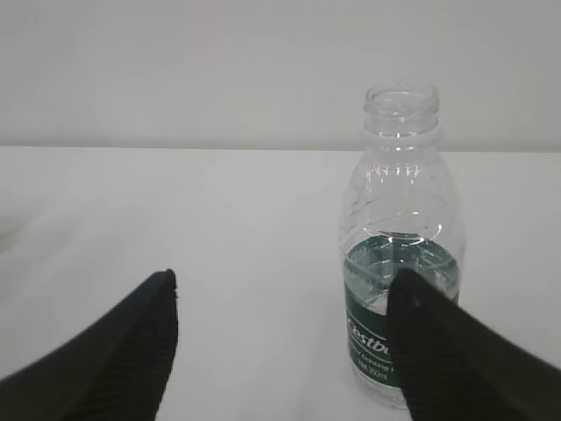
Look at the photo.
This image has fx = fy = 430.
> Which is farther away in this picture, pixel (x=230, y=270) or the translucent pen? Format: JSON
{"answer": null}
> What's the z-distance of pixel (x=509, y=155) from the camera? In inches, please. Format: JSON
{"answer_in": 17.5}
